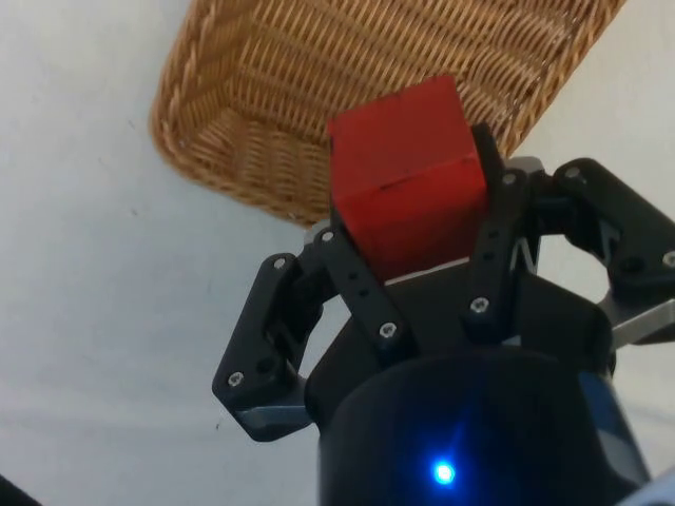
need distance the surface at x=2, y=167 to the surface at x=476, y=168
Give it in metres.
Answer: around 0.368 metres
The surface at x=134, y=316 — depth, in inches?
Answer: around 20.4 inches
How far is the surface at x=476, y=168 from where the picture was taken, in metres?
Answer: around 0.166 metres
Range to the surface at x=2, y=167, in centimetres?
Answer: around 42.6 centimetres
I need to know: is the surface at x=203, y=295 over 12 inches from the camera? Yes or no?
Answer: yes
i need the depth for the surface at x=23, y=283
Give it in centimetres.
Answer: around 49.0 centimetres
